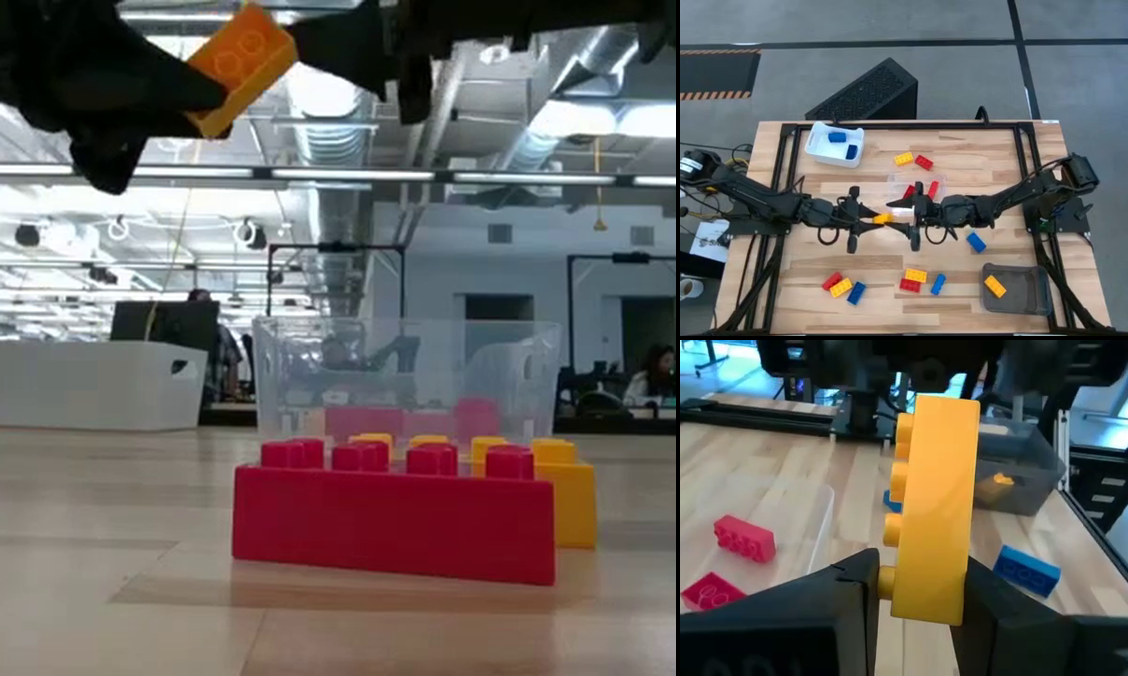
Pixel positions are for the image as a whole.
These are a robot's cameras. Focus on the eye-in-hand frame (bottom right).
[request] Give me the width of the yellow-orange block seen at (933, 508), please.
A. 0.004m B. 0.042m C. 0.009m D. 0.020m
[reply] D
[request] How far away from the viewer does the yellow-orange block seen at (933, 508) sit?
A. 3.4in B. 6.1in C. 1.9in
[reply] A
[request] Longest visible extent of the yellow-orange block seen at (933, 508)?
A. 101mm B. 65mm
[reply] B
